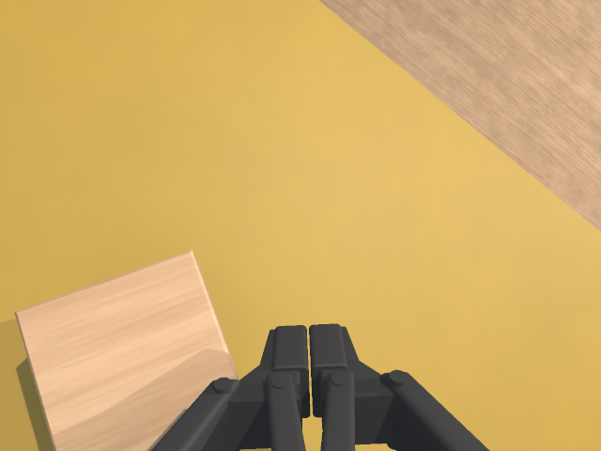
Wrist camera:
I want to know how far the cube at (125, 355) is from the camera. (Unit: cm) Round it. approximately 13 centimeters
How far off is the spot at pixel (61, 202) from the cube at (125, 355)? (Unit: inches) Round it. approximately 4 inches
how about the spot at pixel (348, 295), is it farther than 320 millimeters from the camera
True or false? false
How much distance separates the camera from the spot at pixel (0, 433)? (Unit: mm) approximately 170 millimeters
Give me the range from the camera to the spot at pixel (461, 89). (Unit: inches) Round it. approximately 49 inches
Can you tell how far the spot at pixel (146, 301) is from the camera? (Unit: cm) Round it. approximately 14 centimeters
